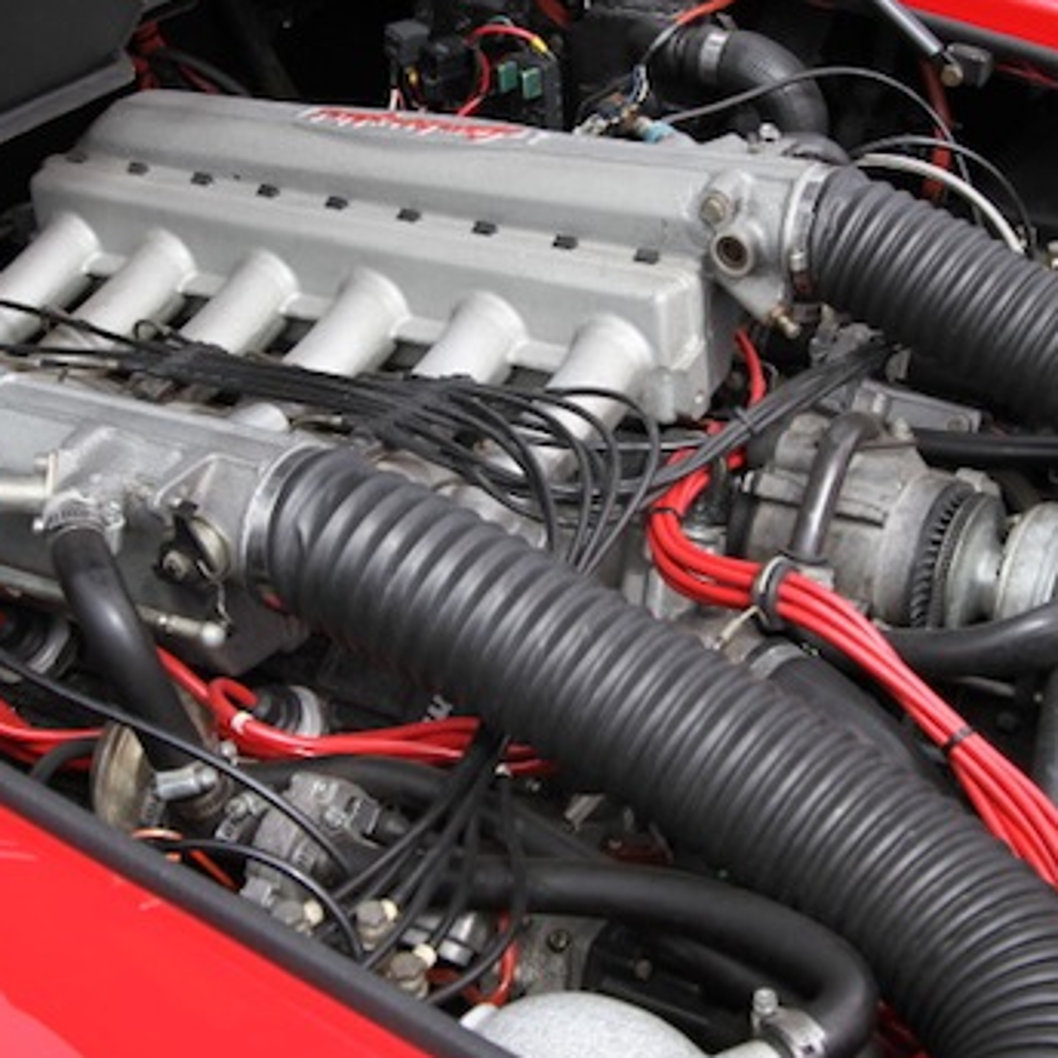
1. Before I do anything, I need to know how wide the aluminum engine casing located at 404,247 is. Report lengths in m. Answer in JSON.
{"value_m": 0.18}
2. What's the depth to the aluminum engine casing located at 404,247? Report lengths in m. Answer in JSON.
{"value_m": 2.23}
